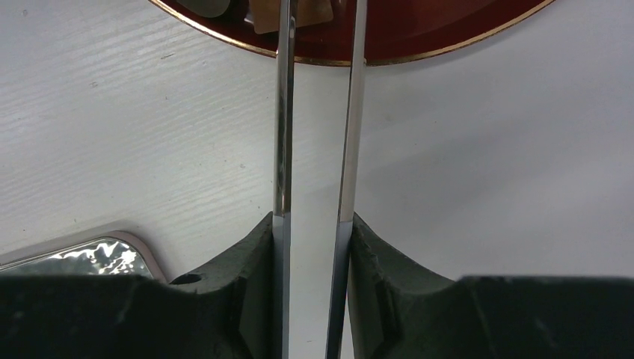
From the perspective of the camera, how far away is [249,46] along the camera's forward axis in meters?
0.14

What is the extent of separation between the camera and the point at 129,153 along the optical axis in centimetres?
18.4

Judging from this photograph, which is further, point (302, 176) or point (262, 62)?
point (302, 176)

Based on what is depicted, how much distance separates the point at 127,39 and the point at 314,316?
20.2 centimetres

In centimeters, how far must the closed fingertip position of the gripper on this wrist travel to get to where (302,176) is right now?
4.5

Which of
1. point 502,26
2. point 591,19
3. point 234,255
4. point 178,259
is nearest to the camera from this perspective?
point 234,255

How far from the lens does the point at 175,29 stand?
16.3 centimetres

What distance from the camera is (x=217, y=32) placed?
0.14 metres

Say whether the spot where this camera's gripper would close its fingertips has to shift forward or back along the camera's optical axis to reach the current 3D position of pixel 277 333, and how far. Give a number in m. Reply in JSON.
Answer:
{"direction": "back", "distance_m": 0.032}

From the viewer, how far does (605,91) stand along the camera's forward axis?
175mm

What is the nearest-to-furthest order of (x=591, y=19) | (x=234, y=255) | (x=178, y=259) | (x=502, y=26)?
(x=234, y=255) < (x=502, y=26) < (x=591, y=19) < (x=178, y=259)

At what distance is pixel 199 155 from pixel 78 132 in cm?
6.9

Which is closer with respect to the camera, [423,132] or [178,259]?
[423,132]

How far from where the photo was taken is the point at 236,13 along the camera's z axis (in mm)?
146

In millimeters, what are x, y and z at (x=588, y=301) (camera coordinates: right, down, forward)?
(28, 12, 32)

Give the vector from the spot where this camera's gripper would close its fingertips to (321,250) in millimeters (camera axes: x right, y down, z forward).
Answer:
(5, 28, 57)

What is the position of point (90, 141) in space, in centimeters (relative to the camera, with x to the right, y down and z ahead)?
(-12.8, -2.2, 18.2)

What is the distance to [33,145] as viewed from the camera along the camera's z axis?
18.2 centimetres

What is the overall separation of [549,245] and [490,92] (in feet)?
0.36

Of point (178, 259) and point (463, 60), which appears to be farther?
point (178, 259)

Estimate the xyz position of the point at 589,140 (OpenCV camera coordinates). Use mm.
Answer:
(158, -23, 184)

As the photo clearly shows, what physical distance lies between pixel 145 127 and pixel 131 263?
0.291 ft

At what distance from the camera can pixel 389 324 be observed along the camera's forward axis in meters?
0.06

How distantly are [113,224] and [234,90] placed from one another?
114 millimetres

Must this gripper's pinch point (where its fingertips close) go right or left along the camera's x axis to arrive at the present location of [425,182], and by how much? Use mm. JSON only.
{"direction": "right", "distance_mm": 67}

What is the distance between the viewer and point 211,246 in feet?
0.67

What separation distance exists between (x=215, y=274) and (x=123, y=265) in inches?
6.44
